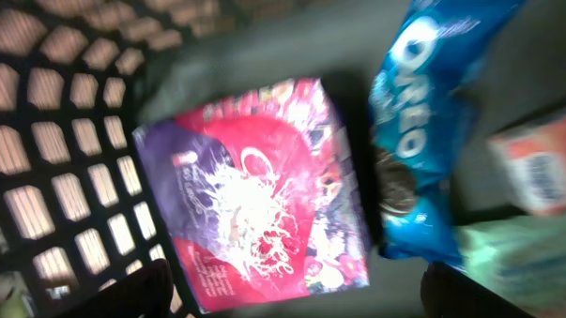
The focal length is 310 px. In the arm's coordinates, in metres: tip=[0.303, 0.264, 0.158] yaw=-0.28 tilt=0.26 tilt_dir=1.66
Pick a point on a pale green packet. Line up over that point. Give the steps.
Pale green packet: pixel (518, 263)
Where the gripper would land: (306, 203)
Error right in the picture ~ 0.131 m
Error up in the picture ~ -0.042 m
Picture right, in the arm's axes = (cos(yaw), sin(yaw)) = (cos(-0.28), sin(-0.28)) = (0.961, -0.276)
Picture up, in the arm's axes = (-sin(yaw), cos(yaw)) = (0.276, 0.961)
Move = error right * picture right + error up * picture up = 0.131 * (0.961, -0.276) + (-0.042) * (0.276, 0.961) = (0.114, -0.077) m
Goal = tip + move = (0.303, 0.264) + (0.114, -0.077) = (0.417, 0.187) m
Distance to move = sqrt(0.114**2 + (-0.077)**2) = 0.138 m
Lined up to begin with (within 0.02 m)? 0.138 >= 0.02, so no
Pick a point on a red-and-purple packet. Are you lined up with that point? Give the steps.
Red-and-purple packet: pixel (260, 191)
Where the gripper would land: (306, 203)
Error right in the picture ~ -0.026 m
Error up in the picture ~ 0.006 m
Picture right, in the arm's axes = (cos(yaw), sin(yaw)) = (cos(-0.28), sin(-0.28)) = (0.961, -0.276)
Picture up, in the arm's axes = (-sin(yaw), cos(yaw)) = (0.276, 0.961)
Move = error right * picture right + error up * picture up = -0.026 * (0.961, -0.276) + 0.006 * (0.276, 0.961) = (-0.023, 0.013) m
Goal = tip + move = (0.303, 0.264) + (-0.023, 0.013) = (0.280, 0.277) m
Distance to move = sqrt((-0.023)**2 + 0.013**2) = 0.026 m
Lined up (within 0.02 m)? 0.026 >= 0.02, so no
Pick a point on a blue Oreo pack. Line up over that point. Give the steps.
Blue Oreo pack: pixel (420, 123)
Where the gripper would land: (306, 203)
Error right in the picture ~ 0.063 m
Error up in the picture ~ 0.043 m
Picture right, in the arm's axes = (cos(yaw), sin(yaw)) = (cos(-0.28), sin(-0.28)) = (0.961, -0.276)
Picture up, in the arm's axes = (-sin(yaw), cos(yaw)) = (0.276, 0.961)
Move = error right * picture right + error up * picture up = 0.063 * (0.961, -0.276) + 0.043 * (0.276, 0.961) = (0.072, 0.024) m
Goal = tip + move = (0.303, 0.264) + (0.072, 0.024) = (0.375, 0.288) m
Distance to move = sqrt(0.072**2 + 0.024**2) = 0.076 m
Lined up to begin with (within 0.02 m)? 0.076 >= 0.02, so no
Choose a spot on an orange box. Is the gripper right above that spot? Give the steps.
Orange box: pixel (546, 169)
Where the gripper would land: (306, 203)
Error right in the picture ~ 0.138 m
Error up in the picture ~ 0.018 m
Picture right, in the arm's axes = (cos(yaw), sin(yaw)) = (cos(-0.28), sin(-0.28)) = (0.961, -0.276)
Picture up, in the arm's axes = (-sin(yaw), cos(yaw)) = (0.276, 0.961)
Move = error right * picture right + error up * picture up = 0.138 * (0.961, -0.276) + 0.018 * (0.276, 0.961) = (0.138, -0.021) m
Goal = tip + move = (0.303, 0.264) + (0.138, -0.021) = (0.441, 0.243) m
Distance to move = sqrt(0.138**2 + (-0.021)**2) = 0.140 m
Lined up (within 0.02 m)? 0.140 >= 0.02, so no
